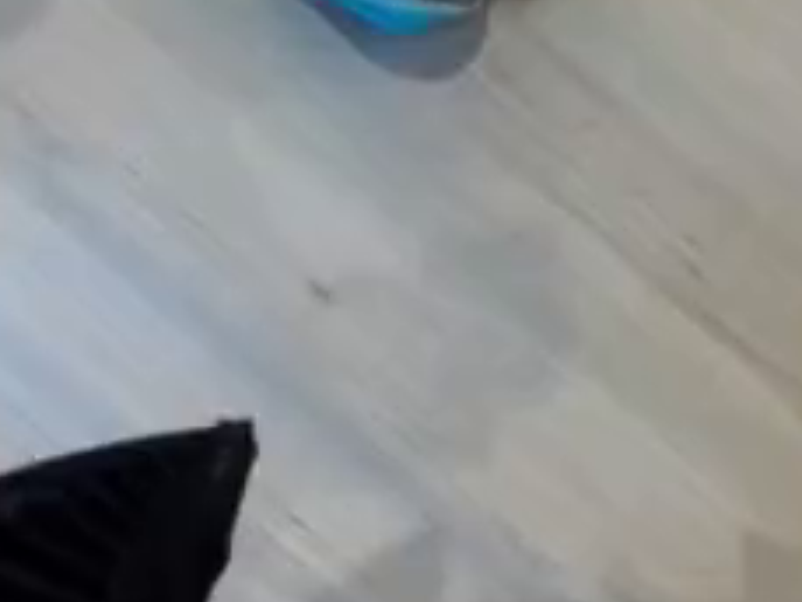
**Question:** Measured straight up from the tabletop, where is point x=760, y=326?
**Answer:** 0.0 cm

